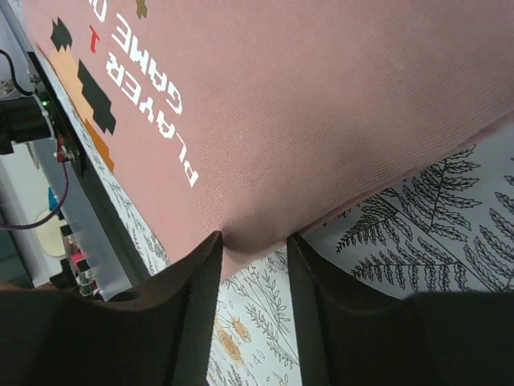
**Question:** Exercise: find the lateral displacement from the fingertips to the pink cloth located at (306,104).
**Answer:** 0.016 m to the right

